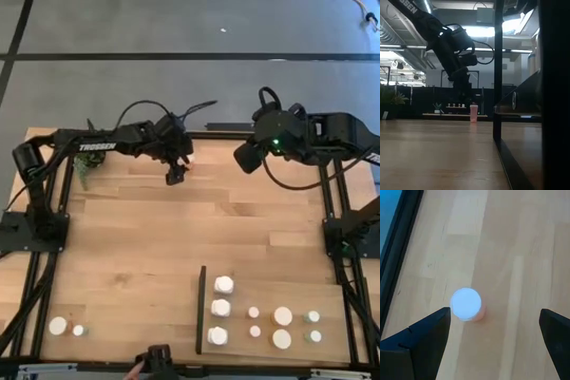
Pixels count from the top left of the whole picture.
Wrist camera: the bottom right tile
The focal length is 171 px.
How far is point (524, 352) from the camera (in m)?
0.182
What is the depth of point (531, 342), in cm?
18.3
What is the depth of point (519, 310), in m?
0.194
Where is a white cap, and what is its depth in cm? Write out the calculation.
Location: (466, 304)
Edges: (467, 287), (467, 321)
Size in the image = 321 - 287 = 34 px
Physical size ≈ 2.7 cm
Depth = focal length · physical size / size in the image = 171 · 2.7 / 34 = 13.6 cm
